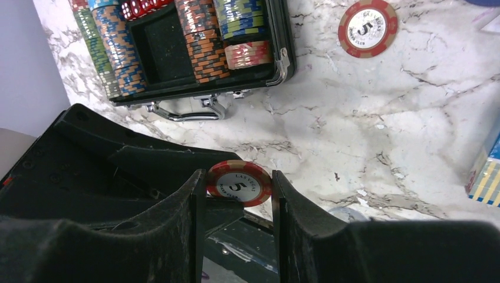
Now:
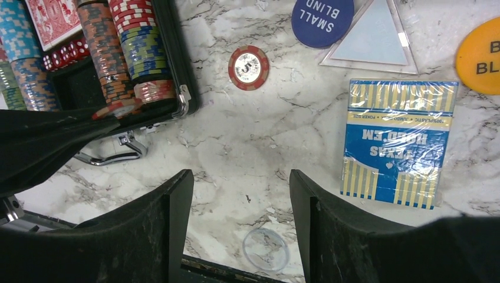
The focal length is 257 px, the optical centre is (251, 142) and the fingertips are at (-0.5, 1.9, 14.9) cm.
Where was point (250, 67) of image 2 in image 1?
[370, 28]
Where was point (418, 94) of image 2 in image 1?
out of view
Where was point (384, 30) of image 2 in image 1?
out of view
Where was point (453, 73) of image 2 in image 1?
out of view
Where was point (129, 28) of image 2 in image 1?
out of view
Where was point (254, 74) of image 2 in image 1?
[374, 38]
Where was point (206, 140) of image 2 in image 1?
[296, 109]
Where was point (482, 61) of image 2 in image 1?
out of view
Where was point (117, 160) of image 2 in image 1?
[194, 118]
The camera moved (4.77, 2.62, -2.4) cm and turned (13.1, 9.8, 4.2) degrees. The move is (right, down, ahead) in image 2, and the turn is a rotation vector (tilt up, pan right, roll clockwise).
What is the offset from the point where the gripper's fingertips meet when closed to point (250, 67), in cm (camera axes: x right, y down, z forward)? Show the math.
Match in image 1: (370, 28)
Lens distortion: small
Without the rotation = (370, 28) rotated by (-13.1, -9.8, -4.2) degrees = (308, 91)
Parallax in x = 308 - 250 = 58 px
Pixels from centre = 308 - 251 = 57 px
Depth = (focal length * move right - pixels from centre * move ahead) / parallax = (257 * 4.77 - 57 * (-2.4)) / 58 = (1225.89 - (-136.8)) / 58 = 1362.69 / 58 = 23.5 cm
Right of the camera = (x - centre x) * depth / focal length = (250 - 251) * 23.5 / 257 = -0.1 cm
Down from the camera = (y - centre y) * depth / focal length = (67 - 142) * 23.5 / 257 = -6.9 cm
Offset = (right, down, depth) - fingertips = (-0.1, -6.9, 23.5) - (-0.5, 1.9, 14.9) = (0.4, -8.8, 8.6) cm
Would closing now pinch that exact spot? no
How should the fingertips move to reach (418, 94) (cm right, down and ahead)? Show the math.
Match in image 1: out of view, so can't triangulate
Estimated depth ~ 16.8 cm
Right of the camera ~ 11.1 cm
Down from the camera ~ -3.2 cm
Offset = (right, down, depth) - fingertips = (11.1, -3.2, 16.8) - (-0.5, 1.9, 14.9) = (11.6, -5.1, 1.9) cm
Would closing now pinch that exact spot? no
